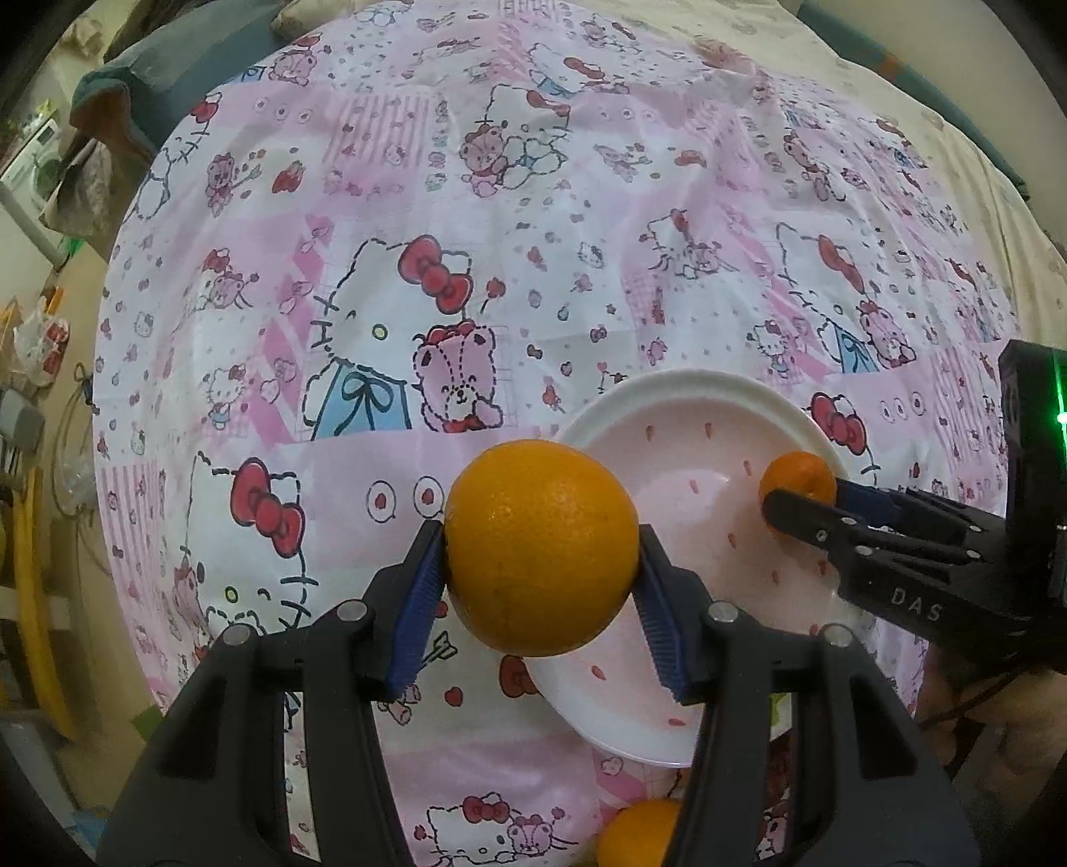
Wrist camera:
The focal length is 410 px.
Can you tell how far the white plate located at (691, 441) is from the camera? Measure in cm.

About 20.9 cm

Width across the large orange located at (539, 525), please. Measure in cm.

About 4.8 cm

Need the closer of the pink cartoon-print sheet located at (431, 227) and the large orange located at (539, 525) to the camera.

The large orange

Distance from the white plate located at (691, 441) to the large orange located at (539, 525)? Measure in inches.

About 5.7 in

